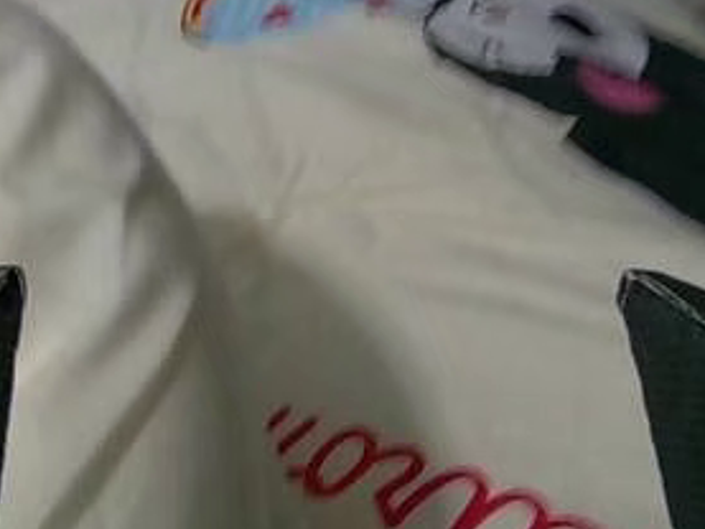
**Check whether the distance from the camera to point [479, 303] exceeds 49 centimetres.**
No

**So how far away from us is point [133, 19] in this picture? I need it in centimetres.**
It's 50.2 centimetres away.

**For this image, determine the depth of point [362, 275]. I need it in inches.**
12.3 inches from the camera.

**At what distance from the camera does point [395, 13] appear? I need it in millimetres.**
I'd say 455 millimetres.

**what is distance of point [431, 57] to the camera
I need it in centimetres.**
Approximately 41.9 centimetres.

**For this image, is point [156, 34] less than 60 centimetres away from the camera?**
Yes

